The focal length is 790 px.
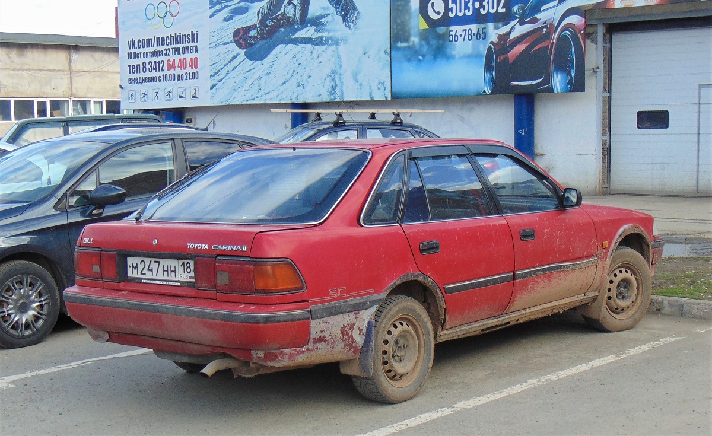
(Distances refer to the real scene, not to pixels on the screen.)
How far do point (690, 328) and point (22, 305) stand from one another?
565 cm

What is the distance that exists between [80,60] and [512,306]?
1539 inches

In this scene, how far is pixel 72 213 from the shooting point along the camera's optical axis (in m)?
6.86

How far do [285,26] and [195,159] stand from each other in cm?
1492

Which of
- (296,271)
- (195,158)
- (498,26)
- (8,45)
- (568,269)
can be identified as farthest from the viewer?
(8,45)

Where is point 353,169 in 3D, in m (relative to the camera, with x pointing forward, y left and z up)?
(4.95, 0.02, 0.31)

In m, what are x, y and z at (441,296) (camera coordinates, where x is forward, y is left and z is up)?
(5.05, -0.55, -0.50)

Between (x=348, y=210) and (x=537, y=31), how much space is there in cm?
1350

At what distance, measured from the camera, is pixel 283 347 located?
13.9 feet

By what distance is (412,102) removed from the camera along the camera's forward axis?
19812mm

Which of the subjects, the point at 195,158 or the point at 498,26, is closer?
the point at 195,158

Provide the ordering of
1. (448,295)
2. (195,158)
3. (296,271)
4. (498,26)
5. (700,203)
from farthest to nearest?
(498,26) → (700,203) → (195,158) → (448,295) → (296,271)

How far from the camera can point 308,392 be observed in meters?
5.19

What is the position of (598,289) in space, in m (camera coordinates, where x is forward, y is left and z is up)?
(6.41, -1.98, -0.58)

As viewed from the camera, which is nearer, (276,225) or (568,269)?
(276,225)

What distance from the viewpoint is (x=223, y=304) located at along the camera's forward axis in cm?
428

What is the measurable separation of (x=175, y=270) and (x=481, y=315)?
2143mm

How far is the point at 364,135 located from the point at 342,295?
26.3 ft

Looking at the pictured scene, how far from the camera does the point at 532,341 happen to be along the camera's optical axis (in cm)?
644

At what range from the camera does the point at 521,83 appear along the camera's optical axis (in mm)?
17219

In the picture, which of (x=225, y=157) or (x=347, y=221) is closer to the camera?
(x=347, y=221)

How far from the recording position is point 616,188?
17016mm

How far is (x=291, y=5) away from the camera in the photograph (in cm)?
2175
